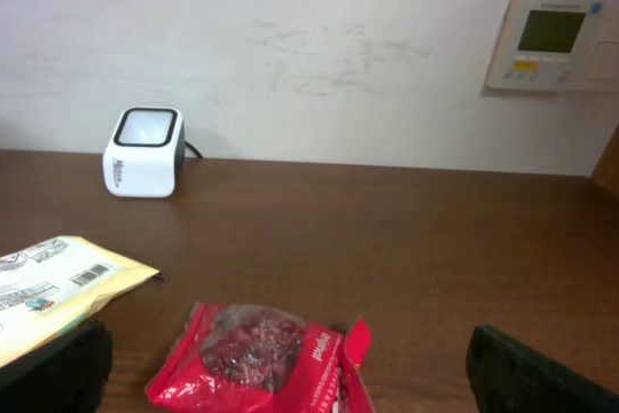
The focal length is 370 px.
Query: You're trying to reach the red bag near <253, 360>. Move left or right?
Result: left
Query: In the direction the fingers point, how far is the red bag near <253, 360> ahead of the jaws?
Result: 11.0 centimeters
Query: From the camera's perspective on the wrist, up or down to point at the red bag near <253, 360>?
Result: down
